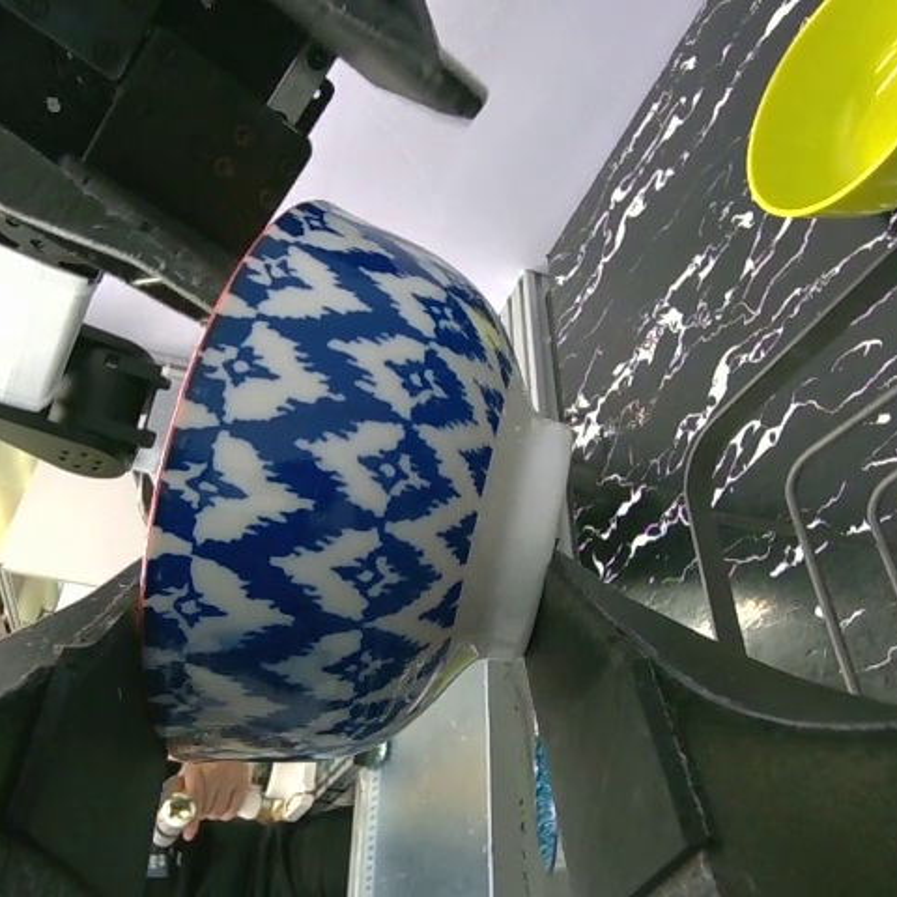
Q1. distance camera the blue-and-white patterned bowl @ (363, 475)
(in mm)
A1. 106

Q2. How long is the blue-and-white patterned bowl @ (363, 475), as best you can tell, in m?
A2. 0.092

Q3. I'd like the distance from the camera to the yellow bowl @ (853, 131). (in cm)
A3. 35.5

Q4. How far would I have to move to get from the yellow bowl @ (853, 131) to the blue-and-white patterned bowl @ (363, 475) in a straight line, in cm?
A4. 38.2

